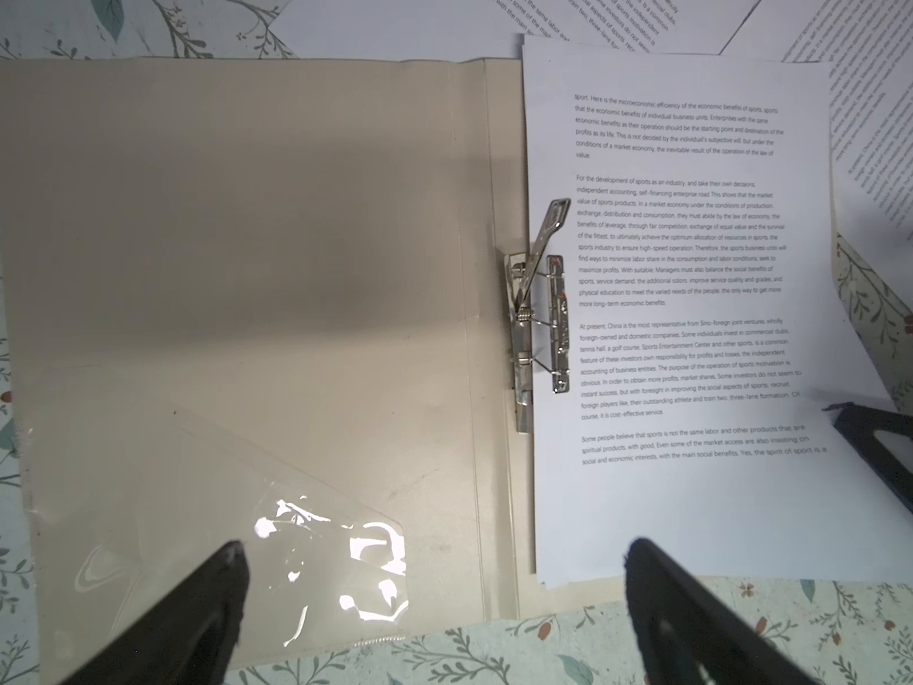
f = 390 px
In the image, which direction should the tan folder be nudged to increase its distance from the shiny metal clip, right or left?
A: right
B: left
=> B
If a line-scan sensor read this frame column by column starting from the left edge, which would it capture first, the tan folder or the shiny metal clip?
A: the tan folder
B: the shiny metal clip
=> A
